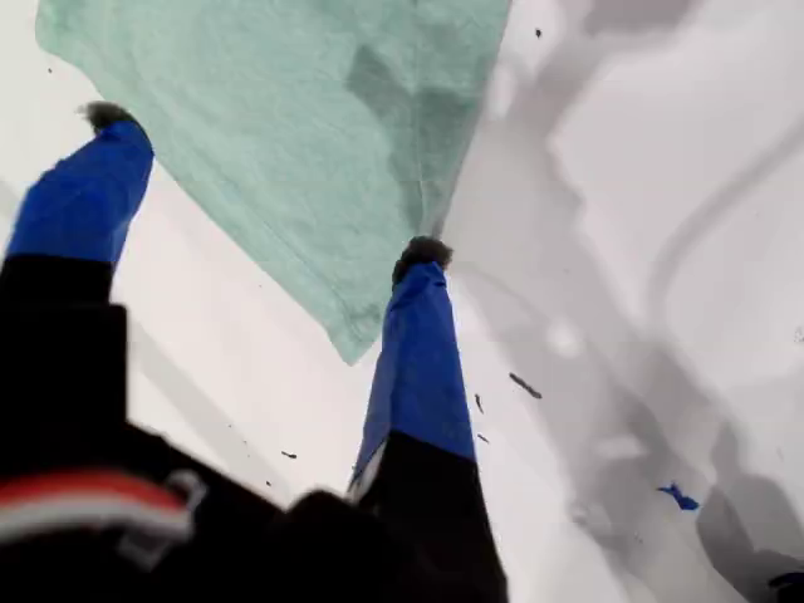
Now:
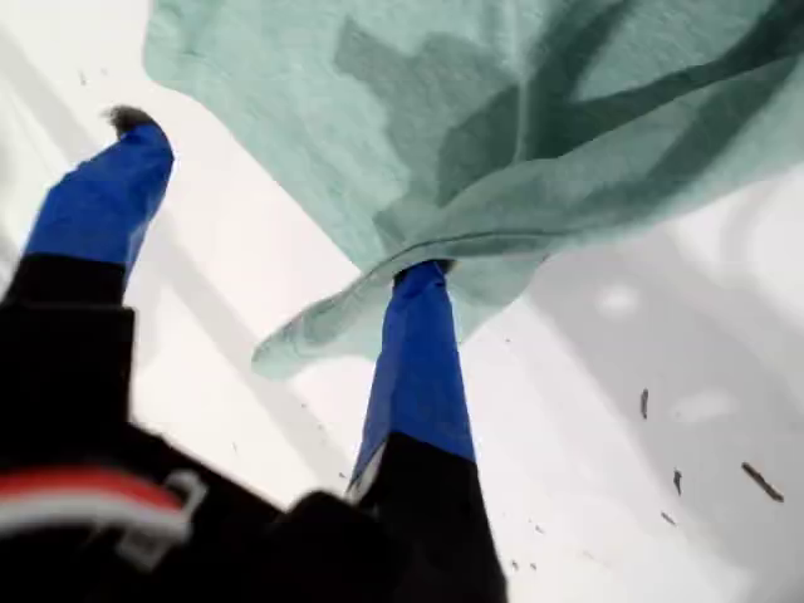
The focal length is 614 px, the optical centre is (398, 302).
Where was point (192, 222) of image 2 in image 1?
[127, 274]
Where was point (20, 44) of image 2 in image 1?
out of view
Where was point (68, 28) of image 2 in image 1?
[29, 143]
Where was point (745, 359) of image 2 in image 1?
[490, 272]
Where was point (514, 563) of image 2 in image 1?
hidden
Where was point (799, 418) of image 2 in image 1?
[536, 308]
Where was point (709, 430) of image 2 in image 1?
[488, 336]
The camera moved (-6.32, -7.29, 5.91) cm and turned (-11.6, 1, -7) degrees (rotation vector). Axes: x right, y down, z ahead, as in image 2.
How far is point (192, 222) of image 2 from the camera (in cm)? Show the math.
Match in image 1: (127, 274)
Lens distortion: small
Corrected for the turn = (127, 274) rotated by (11.6, -1, 7) degrees = (117, 110)
Shift in y = 110 - 222 = -112 px
Pixels from centre = 110 - 302 = -192 px
Depth = (focal length · move down - pixels from centre · move ahead) / shift = (614 · (-7.29) - (-192) · 5.91) / (-112) = (-4476.06 - (-1134.72)) / (-112) = -3341.34 / (-112) = 29.8 cm
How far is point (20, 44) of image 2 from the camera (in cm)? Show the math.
Match in image 1: out of view, so can't triangulate
Estimated depth ≈ 33.0 cm
